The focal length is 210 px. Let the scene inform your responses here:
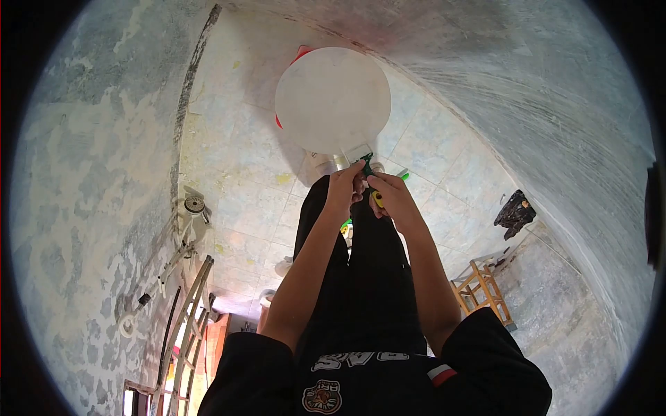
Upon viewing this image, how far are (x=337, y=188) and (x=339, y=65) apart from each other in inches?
11.25

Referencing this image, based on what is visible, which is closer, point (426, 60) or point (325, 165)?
point (426, 60)

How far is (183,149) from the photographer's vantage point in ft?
2.87

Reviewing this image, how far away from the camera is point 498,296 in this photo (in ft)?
4.81

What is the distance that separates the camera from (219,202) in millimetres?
1112

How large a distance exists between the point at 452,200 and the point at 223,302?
84.34 inches

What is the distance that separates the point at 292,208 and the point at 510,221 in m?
1.80

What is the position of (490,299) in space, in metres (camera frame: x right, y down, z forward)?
(1.368, 0.747, 1.431)

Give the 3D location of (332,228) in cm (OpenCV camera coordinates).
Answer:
(-0.9, 2.5, 41.7)

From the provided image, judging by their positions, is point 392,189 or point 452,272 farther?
point 452,272

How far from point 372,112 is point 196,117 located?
2.864 feet

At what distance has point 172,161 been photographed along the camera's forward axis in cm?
82.8

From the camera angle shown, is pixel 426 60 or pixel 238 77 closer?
pixel 426 60

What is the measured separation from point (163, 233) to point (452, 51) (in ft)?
4.90

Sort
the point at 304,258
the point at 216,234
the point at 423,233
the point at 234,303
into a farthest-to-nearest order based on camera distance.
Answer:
the point at 234,303
the point at 216,234
the point at 304,258
the point at 423,233

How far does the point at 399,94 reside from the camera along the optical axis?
85.4 centimetres

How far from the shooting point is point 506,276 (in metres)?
1.78

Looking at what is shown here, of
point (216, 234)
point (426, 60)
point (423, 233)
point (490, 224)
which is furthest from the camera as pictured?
point (490, 224)

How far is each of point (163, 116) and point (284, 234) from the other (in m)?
0.97

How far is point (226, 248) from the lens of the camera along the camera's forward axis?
52.78 inches

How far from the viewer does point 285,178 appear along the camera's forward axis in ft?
3.53

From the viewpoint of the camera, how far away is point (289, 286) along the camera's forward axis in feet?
1.20

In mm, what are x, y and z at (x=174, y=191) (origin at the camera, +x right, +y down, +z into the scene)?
(-935, -141, 965)
